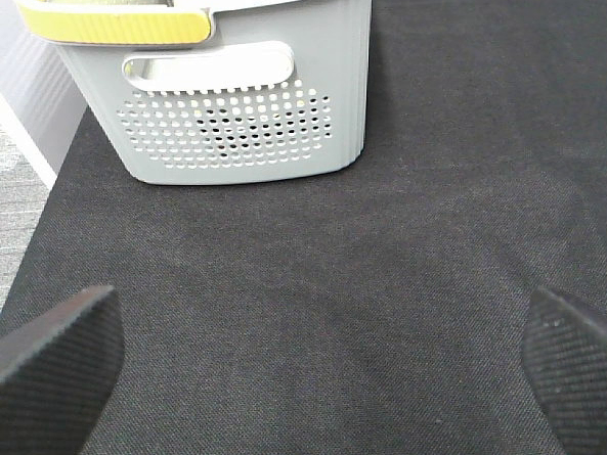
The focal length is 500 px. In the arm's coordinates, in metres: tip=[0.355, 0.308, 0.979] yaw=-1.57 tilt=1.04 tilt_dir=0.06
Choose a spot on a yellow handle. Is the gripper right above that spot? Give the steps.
Yellow handle: at (114, 21)
Spot straight below the gripper: below the picture
Gap right in the picture ≈ -0.138 m
Gap up in the picture ≈ 0.232 m
Picture right, in the arm's axes = (cos(yaw), sin(yaw)) = (cos(-1.57), sin(-1.57)) = (0.001, -1.000)
Picture up, in the arm's axes = (-sin(yaw), cos(yaw)) = (1.000, 0.001)
Move = gap right · picture right + gap up · picture up = -0.138 · (0.001, -1.000) + 0.232 · (1.000, 0.001) = (0.232, 0.138) m
Target = tip + move = (0.355, 0.308) + (0.232, 0.138) = (0.587, 0.446) m
Length of the move = √(0.232² + 0.138²) = 0.270 m
Lined up (within 0.02 m)? 0.270 ≥ 0.02, so no
